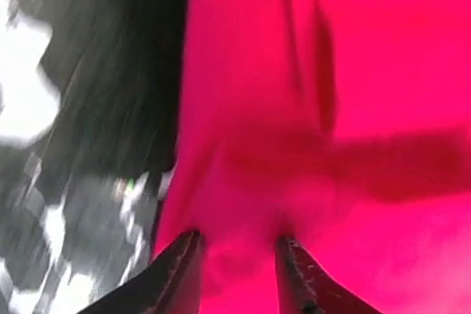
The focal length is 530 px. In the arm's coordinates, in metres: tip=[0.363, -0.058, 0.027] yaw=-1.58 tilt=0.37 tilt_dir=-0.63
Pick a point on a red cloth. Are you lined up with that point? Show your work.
Red cloth: at (428, 78)
Where the gripper would land: (233, 236)
Offset right in the image ≈ 0.055 m
Offset up in the image ≈ 0.046 m
Image right, in the arm's axes = (cos(yaw), sin(yaw)) = (cos(-1.58), sin(-1.58)) = (-0.009, -1.000)
Image up, in the arm's axes = (-sin(yaw), cos(yaw)) = (1.000, -0.009)
Move = offset right × image right + offset up × image up = 0.055 × (-0.009, -1.000) + 0.046 × (1.000, -0.009) = (0.046, -0.055) m
Target = tip + move = (0.363, -0.058) + (0.046, -0.055) = (0.409, -0.113) m
Length of the move = √(0.046² + (-0.055)²) = 0.072 m
Lined up (within 0.02 m)? 0.072 ≥ 0.02, so no
